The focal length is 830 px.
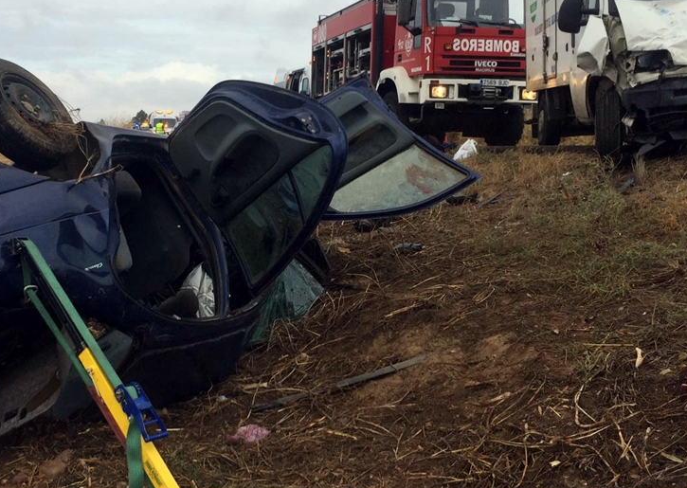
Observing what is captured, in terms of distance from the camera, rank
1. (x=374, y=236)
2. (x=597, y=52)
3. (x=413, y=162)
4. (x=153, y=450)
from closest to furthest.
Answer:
(x=153, y=450), (x=413, y=162), (x=374, y=236), (x=597, y=52)

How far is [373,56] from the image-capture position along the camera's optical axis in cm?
1514

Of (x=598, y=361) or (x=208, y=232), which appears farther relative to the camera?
(x=208, y=232)

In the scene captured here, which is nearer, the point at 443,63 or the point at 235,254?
the point at 235,254

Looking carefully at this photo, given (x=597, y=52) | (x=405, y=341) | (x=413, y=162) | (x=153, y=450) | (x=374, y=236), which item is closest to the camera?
(x=153, y=450)

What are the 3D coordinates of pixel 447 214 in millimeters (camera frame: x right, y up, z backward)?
(869, 249, -7034)

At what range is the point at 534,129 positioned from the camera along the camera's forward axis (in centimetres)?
1281

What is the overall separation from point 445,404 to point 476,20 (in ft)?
36.3

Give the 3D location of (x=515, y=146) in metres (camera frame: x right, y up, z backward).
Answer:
(2.61, 1.50, -12.86)

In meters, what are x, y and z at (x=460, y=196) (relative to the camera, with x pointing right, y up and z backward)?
(1.07, 0.44, -7.77)

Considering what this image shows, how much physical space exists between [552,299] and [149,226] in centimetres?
200

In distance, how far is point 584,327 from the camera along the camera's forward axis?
142 inches

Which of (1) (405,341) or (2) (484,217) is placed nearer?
(1) (405,341)

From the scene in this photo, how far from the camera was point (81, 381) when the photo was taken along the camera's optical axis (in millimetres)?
3084

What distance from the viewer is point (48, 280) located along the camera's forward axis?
8.86ft

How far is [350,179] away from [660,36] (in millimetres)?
3323

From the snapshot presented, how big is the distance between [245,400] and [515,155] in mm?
7194

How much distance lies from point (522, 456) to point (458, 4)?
11.6 m

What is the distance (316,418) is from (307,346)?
81 cm

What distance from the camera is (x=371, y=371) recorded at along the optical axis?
3704 mm

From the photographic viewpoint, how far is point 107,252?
3.10 meters

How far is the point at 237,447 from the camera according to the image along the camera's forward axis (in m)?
3.29

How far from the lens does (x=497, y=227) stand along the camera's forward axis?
239 inches
